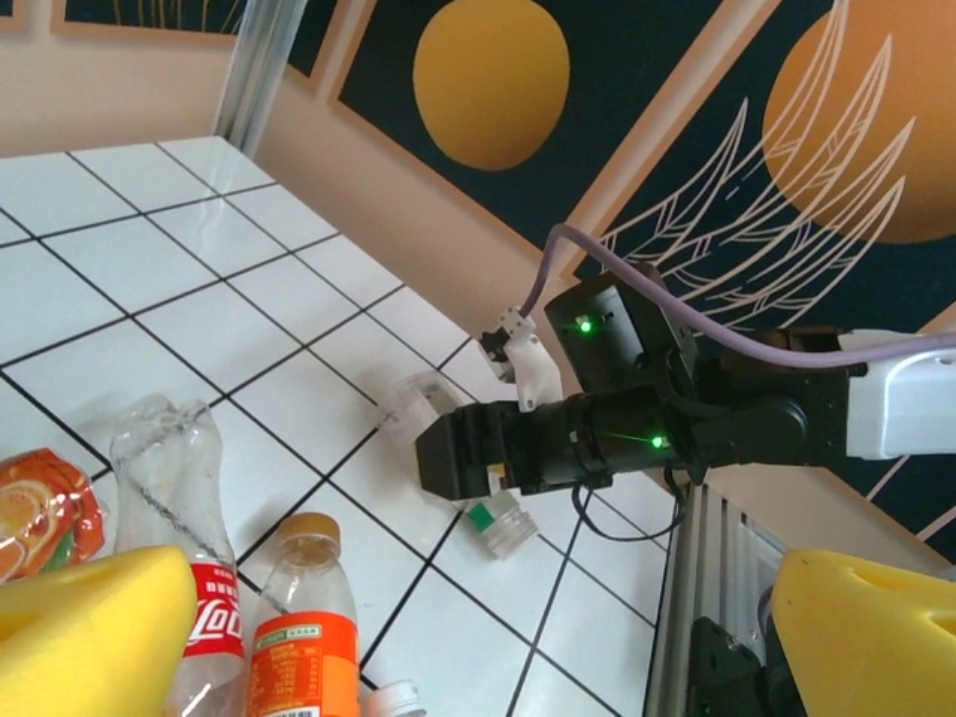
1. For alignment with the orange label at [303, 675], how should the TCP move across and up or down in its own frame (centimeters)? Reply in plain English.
Move 8.6 centimetres to the left and 19.3 centimetres down.
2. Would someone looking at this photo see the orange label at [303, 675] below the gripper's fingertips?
Yes.
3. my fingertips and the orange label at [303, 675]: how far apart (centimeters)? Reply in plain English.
24.2 centimetres from the fingertips.
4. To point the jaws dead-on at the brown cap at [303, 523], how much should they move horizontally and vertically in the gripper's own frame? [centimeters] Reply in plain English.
The in-plane displacement from the gripper axis to the brown cap at [303, 523] amounts to 10.9 centimetres to the left and 17.9 centimetres down.
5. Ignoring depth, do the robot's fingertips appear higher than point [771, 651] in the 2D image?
Yes.
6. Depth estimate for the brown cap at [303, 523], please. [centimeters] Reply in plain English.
I'd say 36.4 centimetres.
